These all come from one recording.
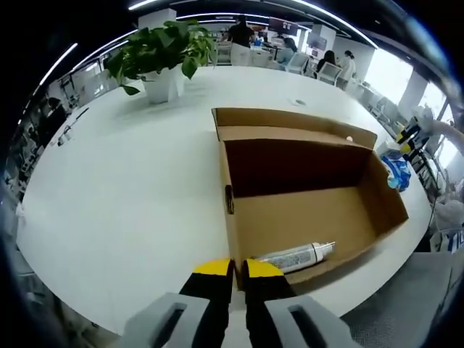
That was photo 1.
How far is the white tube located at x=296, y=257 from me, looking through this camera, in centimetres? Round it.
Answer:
around 16 centimetres
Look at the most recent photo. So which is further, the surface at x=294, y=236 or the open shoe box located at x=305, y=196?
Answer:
the open shoe box located at x=305, y=196
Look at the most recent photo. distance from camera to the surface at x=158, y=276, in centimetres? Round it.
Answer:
around 16 centimetres
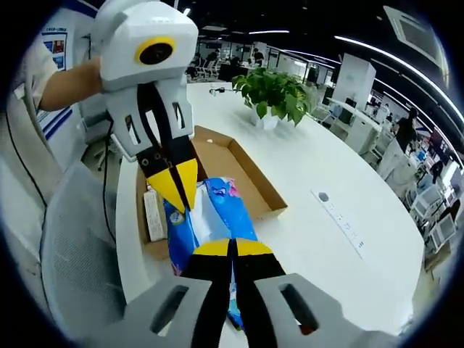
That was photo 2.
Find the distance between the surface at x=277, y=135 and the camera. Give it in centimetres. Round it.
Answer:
around 69 centimetres
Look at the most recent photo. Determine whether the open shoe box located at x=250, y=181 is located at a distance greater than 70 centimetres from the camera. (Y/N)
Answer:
N
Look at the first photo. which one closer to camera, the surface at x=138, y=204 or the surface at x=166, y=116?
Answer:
the surface at x=138, y=204
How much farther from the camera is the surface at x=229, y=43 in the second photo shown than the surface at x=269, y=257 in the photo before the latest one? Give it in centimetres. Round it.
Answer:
450 centimetres
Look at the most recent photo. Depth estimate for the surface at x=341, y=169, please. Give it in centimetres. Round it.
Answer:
around 56 centimetres
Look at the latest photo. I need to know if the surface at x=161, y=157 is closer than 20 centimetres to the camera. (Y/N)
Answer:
Y
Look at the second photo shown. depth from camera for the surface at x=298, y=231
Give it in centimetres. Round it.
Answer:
around 34 centimetres
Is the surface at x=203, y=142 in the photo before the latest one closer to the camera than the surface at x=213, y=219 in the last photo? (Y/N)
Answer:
N
